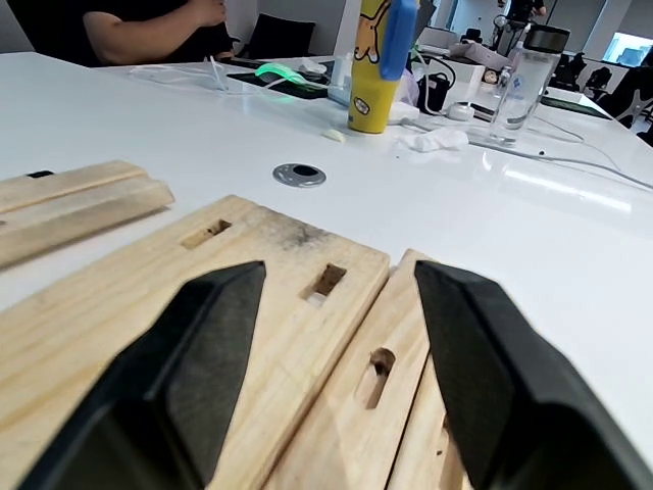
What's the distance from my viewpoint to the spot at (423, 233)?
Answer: 27.9 cm
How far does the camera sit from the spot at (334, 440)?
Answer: 11.3 cm
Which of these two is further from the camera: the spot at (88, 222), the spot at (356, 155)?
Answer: the spot at (356, 155)
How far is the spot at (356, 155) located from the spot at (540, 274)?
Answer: 26.5 cm
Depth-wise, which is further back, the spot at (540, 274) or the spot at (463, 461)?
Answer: the spot at (540, 274)
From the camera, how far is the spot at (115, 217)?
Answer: 21.1 cm
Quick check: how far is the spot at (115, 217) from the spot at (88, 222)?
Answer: 1.6 cm
